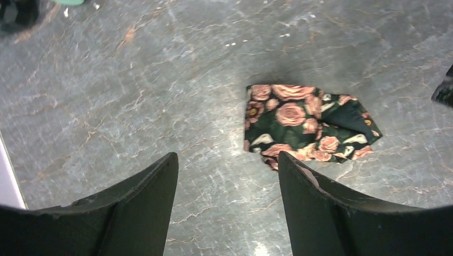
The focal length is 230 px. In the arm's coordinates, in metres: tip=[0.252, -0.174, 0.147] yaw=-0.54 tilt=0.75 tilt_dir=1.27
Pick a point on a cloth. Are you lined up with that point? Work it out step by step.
Cloth: at (309, 122)
Spot straight below the gripper: (246, 134)
Offset right in the picture: about 0.058 m
Offset up in the picture: about 0.015 m
Picture right, in the arm's axes = (cos(yaw), sin(yaw)) = (cos(-0.54), sin(-0.54)) = (0.858, -0.514)
Picture up, in the arm's axes = (-sin(yaw), cos(yaw)) = (0.514, 0.858)
Move = offset right * picture right + offset up * picture up = 0.058 * (0.858, -0.514) + 0.015 * (0.514, 0.858) = (0.057, -0.017) m
New position = tip + move = (0.252, -0.174) + (0.057, -0.017) = (0.309, -0.191) m
Distance to move = sqrt(0.057^2 + (-0.017)^2) = 0.059 m
Lined up (within 0.02 m)? 0.059 >= 0.02, so no
